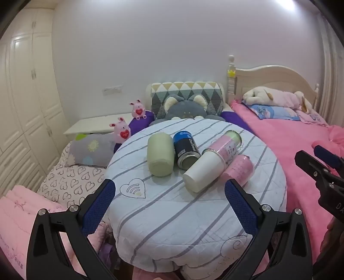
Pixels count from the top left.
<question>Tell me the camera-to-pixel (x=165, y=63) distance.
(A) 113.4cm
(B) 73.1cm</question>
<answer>(A)</answer>
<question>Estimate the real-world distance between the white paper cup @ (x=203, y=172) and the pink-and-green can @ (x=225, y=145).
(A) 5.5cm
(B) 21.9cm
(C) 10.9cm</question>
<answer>(C)</answer>
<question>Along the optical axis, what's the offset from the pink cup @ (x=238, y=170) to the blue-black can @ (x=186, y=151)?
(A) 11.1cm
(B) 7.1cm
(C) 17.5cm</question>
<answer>(B)</answer>
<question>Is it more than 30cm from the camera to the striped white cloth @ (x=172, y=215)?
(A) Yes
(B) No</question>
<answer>(B)</answer>
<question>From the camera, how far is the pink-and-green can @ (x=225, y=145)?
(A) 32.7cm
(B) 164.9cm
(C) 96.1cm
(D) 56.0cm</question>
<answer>(A)</answer>
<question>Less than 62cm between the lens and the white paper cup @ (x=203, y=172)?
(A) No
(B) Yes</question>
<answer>(B)</answer>
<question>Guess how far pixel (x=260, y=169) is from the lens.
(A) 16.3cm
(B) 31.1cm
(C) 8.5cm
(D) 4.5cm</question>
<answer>(B)</answer>
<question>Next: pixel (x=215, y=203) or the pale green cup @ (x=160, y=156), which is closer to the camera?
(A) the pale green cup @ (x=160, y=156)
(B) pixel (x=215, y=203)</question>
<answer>(B)</answer>
